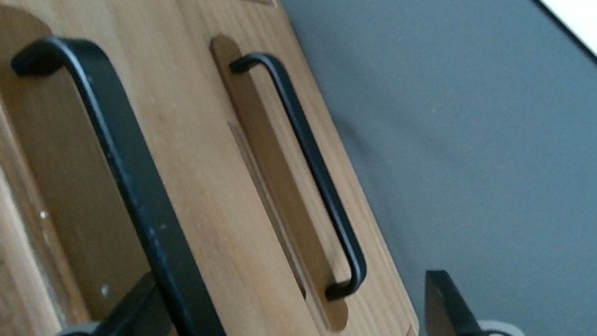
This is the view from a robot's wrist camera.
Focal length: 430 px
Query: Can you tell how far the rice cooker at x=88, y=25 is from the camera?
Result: The camera can't see the rice cooker from here.
Query: Give me the side offset to the black handle at x=136, y=185, measured from the fingertips.
Result: From here, 53 mm left.
